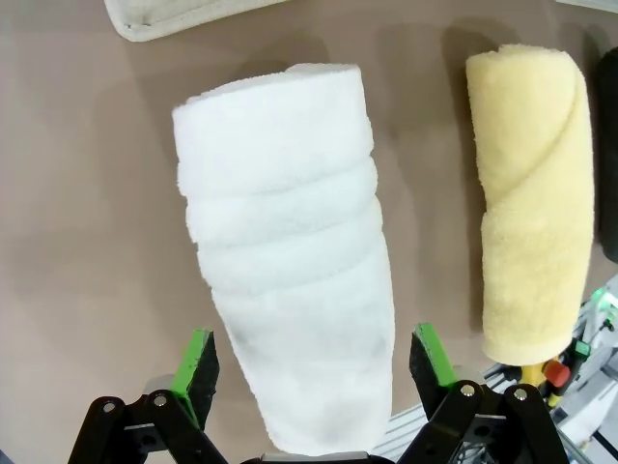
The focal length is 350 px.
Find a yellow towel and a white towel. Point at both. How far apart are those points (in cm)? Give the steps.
Yellow towel: pixel (536, 193), depth ≈ 16.7 cm
White towel: pixel (291, 243), depth ≈ 13.1 cm
Gap across the image ≈ 13.7 cm
Depth gap = 16.7 - 13.1 = 3.6 cm
Distance = √(gap across the image² + depth gap²) = √(13.7² + 3.6²) = 14.2 cm
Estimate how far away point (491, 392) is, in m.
0.092
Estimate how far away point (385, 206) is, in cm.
21.2
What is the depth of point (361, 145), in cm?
13.4
